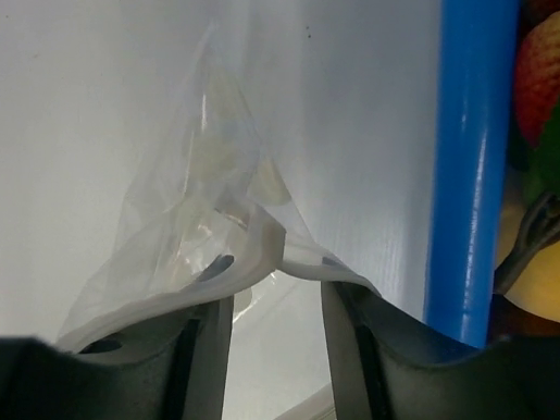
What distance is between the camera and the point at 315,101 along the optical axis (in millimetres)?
241

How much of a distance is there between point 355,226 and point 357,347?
177 mm

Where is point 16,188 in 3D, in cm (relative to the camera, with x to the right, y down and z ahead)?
(-19.8, -1.6, 31.8)

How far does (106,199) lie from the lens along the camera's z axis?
299 mm

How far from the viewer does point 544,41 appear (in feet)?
0.304

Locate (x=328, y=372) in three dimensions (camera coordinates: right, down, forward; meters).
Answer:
(0.033, 0.111, 0.290)

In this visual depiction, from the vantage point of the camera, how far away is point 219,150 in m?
0.265

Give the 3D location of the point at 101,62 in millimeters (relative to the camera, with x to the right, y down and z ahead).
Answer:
(-114, -94, 270)

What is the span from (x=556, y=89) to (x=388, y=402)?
2.97 inches

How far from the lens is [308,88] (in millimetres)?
240

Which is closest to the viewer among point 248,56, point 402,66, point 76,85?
point 402,66

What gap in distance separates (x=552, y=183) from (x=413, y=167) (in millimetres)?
132

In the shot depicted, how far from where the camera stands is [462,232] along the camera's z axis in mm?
117

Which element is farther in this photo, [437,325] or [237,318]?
[237,318]

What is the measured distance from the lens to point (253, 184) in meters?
0.264

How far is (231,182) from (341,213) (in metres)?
0.072

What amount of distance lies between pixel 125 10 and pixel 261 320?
0.708 ft

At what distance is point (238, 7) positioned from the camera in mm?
238

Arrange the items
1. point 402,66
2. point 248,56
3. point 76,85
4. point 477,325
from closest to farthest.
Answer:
point 477,325 → point 402,66 → point 248,56 → point 76,85

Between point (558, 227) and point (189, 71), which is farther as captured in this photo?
point (189, 71)

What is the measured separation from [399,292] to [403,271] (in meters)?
0.014

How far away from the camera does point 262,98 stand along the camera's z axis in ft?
0.816

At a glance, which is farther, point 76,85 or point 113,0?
point 76,85
